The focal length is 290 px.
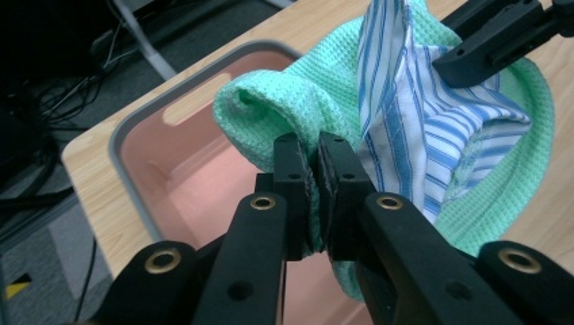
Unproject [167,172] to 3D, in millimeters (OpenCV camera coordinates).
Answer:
(-135, 11, 331)

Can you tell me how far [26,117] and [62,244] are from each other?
608mm

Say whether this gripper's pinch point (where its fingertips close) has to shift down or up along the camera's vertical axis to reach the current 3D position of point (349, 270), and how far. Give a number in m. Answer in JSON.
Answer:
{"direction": "down", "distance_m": 0.032}

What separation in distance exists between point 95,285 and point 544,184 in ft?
4.057

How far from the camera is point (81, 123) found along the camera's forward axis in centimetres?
142.7

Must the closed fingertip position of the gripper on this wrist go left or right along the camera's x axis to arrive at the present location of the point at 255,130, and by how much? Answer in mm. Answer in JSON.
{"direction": "left", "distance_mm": 22}

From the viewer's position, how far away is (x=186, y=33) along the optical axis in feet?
5.535

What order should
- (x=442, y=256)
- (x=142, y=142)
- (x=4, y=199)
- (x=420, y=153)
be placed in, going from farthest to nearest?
(x=4, y=199), (x=142, y=142), (x=420, y=153), (x=442, y=256)

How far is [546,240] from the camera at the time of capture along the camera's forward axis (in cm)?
24.4

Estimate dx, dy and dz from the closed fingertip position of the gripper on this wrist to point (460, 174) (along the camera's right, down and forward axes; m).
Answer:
(0.069, 0.003, 0.022)

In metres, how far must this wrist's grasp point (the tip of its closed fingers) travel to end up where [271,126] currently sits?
0.023

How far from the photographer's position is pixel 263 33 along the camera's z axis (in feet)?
1.531

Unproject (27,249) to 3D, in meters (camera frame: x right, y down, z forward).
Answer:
(-0.997, 0.335, 1.121)

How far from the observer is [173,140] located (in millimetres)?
315

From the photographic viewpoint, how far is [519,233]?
25.0 centimetres

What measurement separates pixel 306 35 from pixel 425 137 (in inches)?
15.32

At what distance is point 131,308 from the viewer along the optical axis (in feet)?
0.160

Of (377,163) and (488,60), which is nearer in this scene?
(377,163)

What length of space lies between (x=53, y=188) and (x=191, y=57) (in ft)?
2.915

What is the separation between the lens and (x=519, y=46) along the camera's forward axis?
0.123 m

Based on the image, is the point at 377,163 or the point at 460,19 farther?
the point at 460,19

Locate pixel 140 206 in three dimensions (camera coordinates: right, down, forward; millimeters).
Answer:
(-111, 33, 220)

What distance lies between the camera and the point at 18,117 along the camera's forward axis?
3.959 ft

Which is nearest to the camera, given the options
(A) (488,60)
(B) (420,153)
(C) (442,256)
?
(C) (442,256)

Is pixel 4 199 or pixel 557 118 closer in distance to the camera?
pixel 557 118

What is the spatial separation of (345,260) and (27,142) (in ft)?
5.200

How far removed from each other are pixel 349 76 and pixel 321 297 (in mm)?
186
